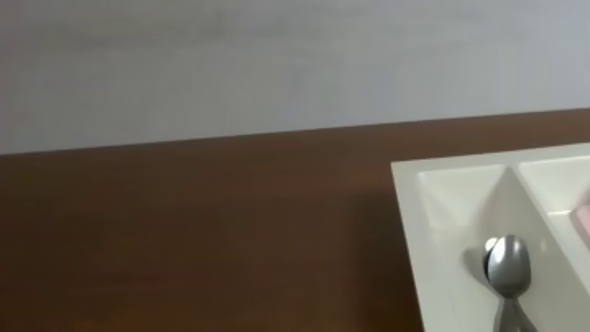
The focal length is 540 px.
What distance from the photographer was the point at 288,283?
391 mm

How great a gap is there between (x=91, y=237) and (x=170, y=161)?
14.3 cm

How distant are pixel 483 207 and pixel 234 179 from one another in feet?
0.837

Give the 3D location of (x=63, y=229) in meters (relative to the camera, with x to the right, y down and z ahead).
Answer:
(-0.204, 0.058, 0.512)

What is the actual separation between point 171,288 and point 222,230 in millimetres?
76

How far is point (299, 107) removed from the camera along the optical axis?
0.626 meters

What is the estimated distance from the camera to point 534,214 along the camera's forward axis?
1.129ft

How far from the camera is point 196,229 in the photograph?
477mm

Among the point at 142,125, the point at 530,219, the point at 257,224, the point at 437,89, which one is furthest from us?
the point at 142,125

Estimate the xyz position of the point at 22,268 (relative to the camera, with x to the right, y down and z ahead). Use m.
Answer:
(-0.217, 0.084, 0.463)

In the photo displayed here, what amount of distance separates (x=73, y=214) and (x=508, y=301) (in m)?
0.403

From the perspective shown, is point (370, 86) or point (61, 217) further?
point (370, 86)

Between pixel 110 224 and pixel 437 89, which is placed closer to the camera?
pixel 110 224

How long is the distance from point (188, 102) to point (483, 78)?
1.109 ft

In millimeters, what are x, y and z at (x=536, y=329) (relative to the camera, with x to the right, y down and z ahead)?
(150, 102, 308)

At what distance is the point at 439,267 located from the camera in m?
0.299

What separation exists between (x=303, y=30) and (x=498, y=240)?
0.334 m

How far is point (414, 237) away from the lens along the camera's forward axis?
1.076ft

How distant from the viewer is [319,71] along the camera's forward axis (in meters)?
0.604

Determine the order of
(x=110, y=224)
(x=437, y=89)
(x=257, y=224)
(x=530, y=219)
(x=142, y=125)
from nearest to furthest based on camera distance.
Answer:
(x=530, y=219)
(x=257, y=224)
(x=110, y=224)
(x=437, y=89)
(x=142, y=125)

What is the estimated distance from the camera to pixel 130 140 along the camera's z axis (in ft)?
2.194

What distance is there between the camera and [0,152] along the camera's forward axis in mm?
693

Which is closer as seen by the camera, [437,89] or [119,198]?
[119,198]
